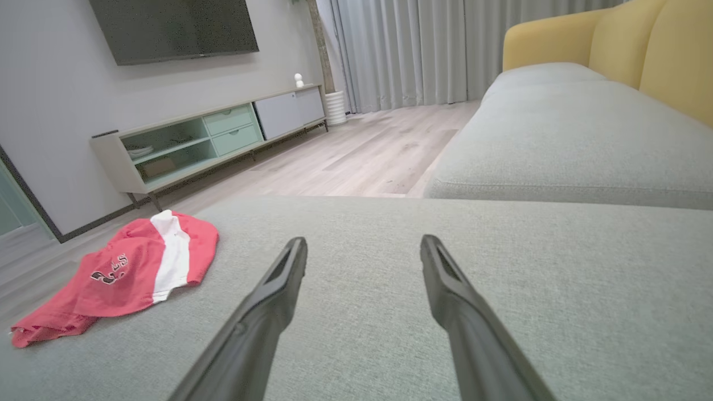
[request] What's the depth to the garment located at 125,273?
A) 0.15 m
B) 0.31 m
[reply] B)
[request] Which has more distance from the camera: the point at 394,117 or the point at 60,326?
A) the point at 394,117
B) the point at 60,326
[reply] A)
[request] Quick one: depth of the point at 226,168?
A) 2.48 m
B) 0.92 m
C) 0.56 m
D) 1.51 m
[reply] A)
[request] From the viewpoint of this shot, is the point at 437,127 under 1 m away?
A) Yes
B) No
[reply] B)
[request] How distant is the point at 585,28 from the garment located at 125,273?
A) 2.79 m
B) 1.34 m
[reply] A)
